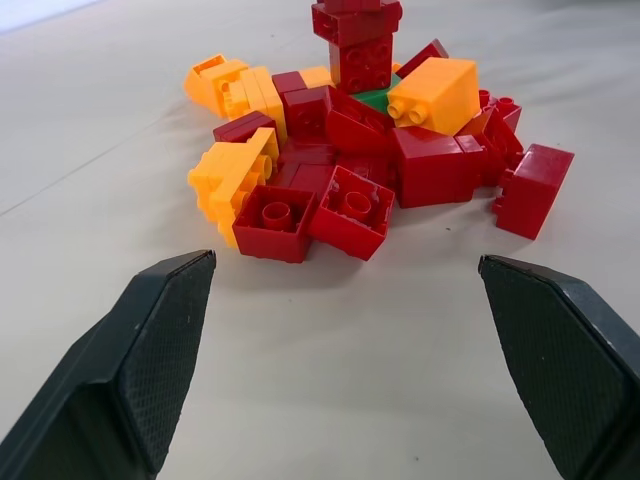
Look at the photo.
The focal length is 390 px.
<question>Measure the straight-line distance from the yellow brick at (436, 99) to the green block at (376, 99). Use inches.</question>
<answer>1.7</answer>
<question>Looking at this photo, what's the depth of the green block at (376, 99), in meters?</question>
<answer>0.212</answer>
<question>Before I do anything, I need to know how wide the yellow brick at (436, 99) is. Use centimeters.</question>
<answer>4.6</answer>
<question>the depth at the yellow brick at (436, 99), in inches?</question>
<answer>7.0</answer>
